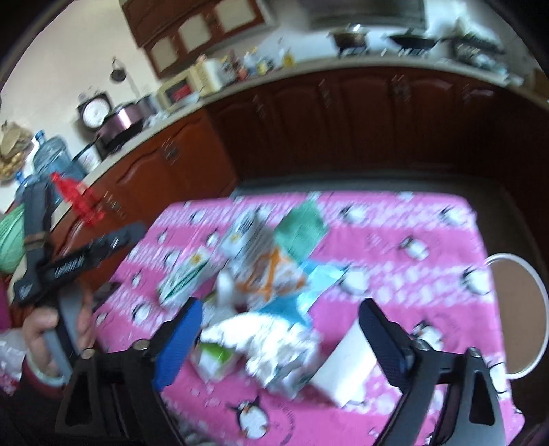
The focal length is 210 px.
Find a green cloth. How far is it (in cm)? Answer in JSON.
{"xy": [302, 230], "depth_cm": 27.8}
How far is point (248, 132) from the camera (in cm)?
123.6
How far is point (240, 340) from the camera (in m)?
0.200
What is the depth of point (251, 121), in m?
1.164
